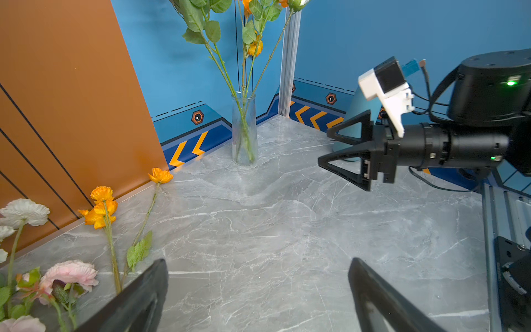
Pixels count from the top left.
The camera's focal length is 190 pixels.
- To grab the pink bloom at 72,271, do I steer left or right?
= left
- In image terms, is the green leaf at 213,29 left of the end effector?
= Yep
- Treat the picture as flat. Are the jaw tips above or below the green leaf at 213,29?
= Below
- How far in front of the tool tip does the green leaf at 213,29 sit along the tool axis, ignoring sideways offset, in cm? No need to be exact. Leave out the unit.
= 38
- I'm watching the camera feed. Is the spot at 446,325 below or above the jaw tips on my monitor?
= Below
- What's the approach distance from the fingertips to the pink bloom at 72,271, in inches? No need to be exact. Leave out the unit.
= 6
